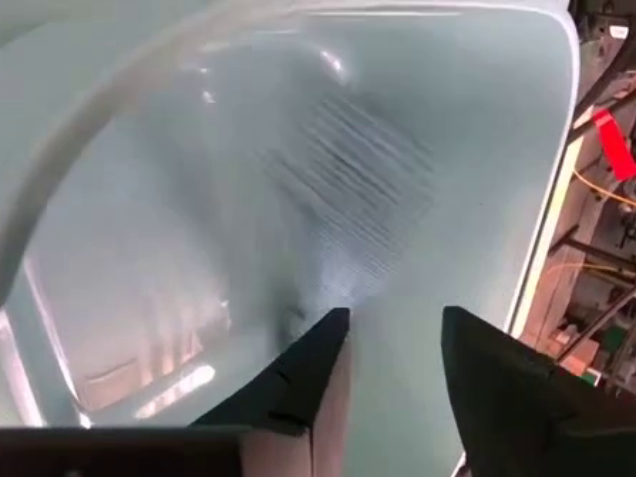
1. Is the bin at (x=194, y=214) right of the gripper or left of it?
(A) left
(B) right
(A)
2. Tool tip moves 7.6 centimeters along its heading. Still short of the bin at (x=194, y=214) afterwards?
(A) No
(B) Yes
(A)
